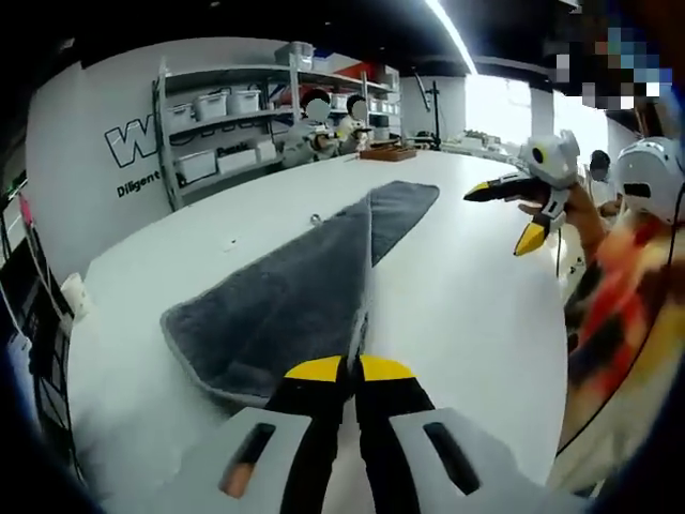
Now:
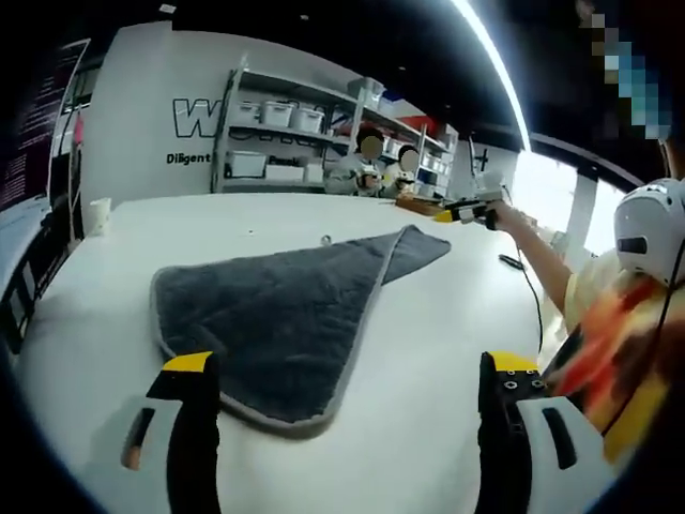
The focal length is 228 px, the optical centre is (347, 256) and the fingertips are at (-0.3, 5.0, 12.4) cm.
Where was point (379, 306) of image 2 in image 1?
[393, 274]
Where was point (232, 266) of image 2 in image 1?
[233, 283]
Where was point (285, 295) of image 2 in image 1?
[297, 298]
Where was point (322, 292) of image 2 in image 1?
[333, 282]
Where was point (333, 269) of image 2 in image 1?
[333, 251]
